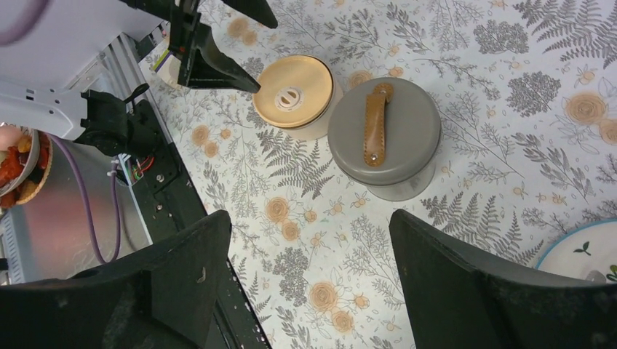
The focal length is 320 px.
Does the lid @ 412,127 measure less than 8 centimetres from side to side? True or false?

false

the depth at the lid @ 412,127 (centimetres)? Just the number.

28.5

